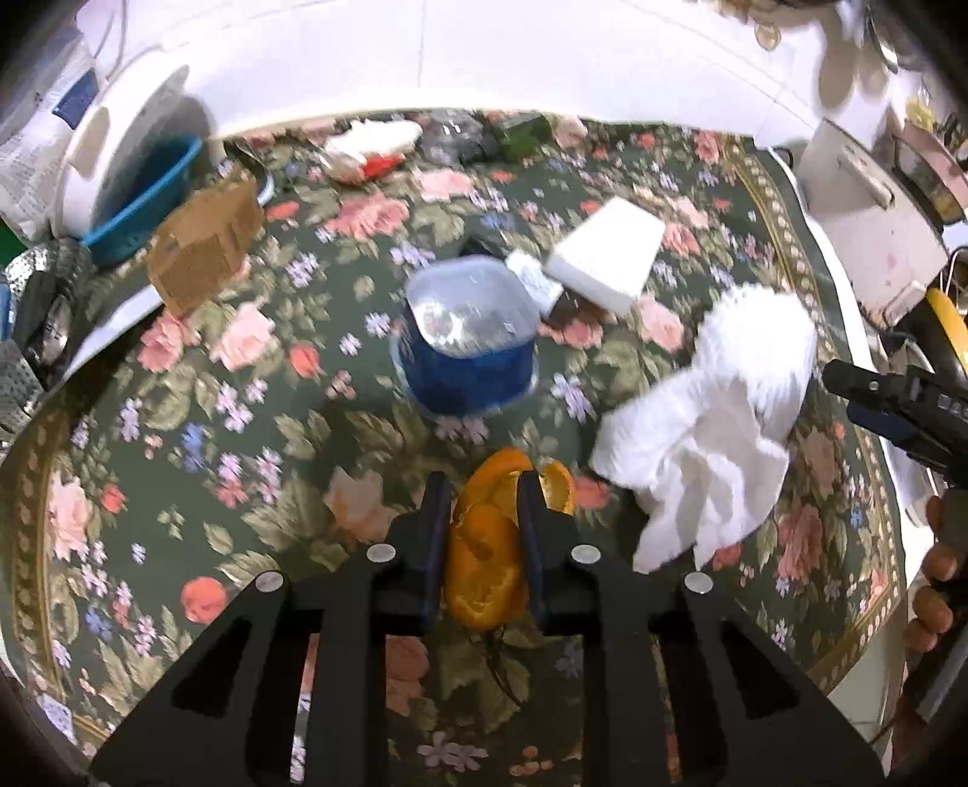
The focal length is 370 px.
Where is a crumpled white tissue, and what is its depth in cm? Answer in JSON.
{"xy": [696, 473], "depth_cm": 13.7}
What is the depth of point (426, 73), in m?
0.255
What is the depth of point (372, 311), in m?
0.195
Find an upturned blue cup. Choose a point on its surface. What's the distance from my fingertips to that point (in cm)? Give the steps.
Where the fingertips would meet: pixel (484, 487), depth ≈ 13.1 cm
Upturned blue cup: pixel (466, 358), depth ≈ 14.1 cm
Ahead = object depth - fingertip depth = 14.1 - 13.1 = 1.0 cm
Right of the fingertips ≈ -0.7 cm
Down from the fingertips ≈ -4.7 cm
Distance = √(ahead² + right² + down²) = √(1.0² + (-0.7)² + (-4.7)²) = 4.9 cm
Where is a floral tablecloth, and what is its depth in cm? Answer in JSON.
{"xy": [242, 424], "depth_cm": 15.3}
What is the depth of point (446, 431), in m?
0.168
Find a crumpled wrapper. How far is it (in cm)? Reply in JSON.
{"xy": [369, 146], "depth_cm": 23.0}
